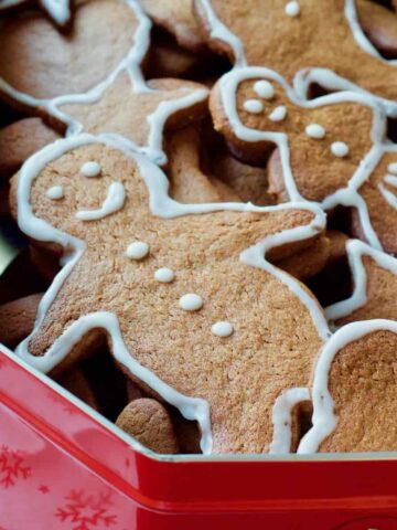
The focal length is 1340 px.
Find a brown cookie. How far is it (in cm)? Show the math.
Pixel: (174, 295)
Edges: (27, 165), (304, 399)
Apparent span = √((304 - 27)² + (399 - 165)²) = 363 px
Real span ≈ 8.6 cm
Depth = focal length · real span / apparent span = 1340 · 8.6 / 363 = 31.7 cm
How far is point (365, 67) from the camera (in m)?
0.37
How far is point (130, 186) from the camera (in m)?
0.33
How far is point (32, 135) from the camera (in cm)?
36.2
